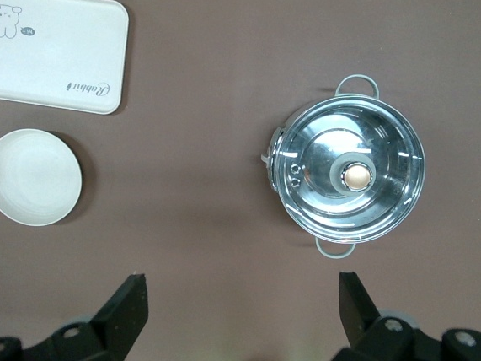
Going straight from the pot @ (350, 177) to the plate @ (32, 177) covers 63.9 cm.
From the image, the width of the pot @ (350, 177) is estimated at 24.1 cm.
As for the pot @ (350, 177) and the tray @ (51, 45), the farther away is the tray.
